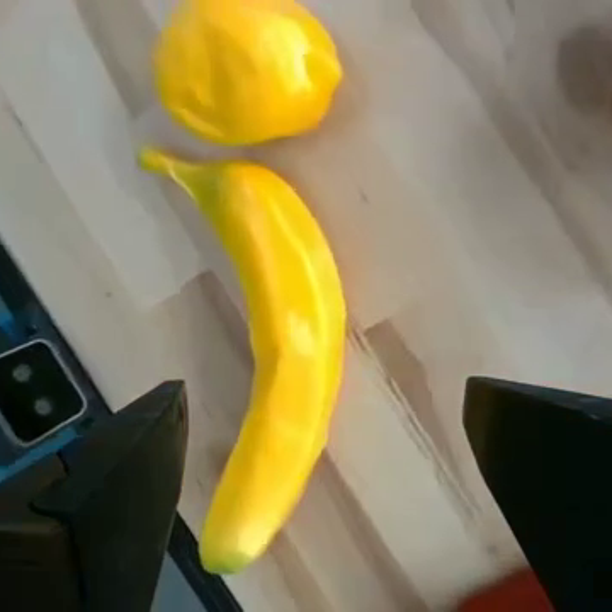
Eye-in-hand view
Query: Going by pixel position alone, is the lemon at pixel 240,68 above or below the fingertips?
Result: above
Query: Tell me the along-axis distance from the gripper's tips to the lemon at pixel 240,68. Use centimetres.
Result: 8.6 cm
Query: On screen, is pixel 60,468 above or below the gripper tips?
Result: below
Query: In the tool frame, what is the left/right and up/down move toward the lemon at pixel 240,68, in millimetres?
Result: 22 mm left, 65 mm up
